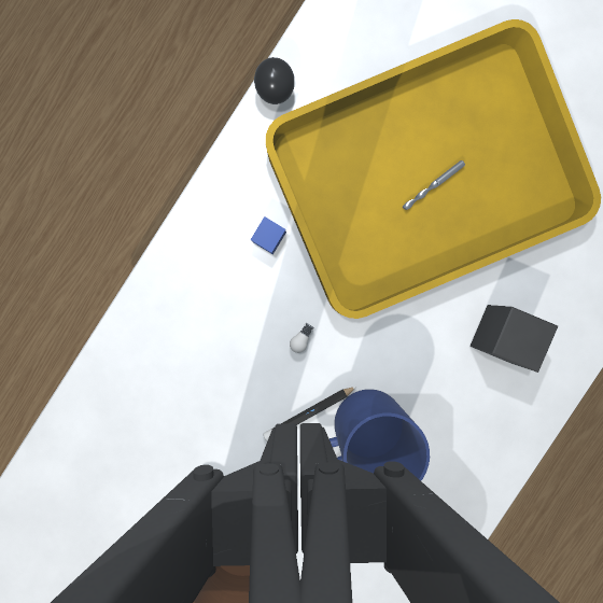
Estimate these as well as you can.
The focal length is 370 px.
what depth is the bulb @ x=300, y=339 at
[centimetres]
around 40.6 cm
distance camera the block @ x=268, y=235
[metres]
around 0.397 m
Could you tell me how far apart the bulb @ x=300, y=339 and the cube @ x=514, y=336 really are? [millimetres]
around 217 mm
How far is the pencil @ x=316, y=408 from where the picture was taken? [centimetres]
around 41.6 cm
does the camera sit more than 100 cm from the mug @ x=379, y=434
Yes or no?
no
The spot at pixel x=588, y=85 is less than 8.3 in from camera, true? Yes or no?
no
